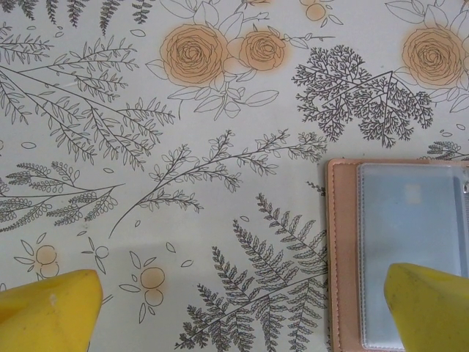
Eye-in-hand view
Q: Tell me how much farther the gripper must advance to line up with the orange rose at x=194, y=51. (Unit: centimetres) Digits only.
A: 11.6
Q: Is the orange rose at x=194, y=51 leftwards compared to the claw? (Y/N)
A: Y
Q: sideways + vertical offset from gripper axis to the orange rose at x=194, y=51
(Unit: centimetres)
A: left: 2.8 and up: 6.5
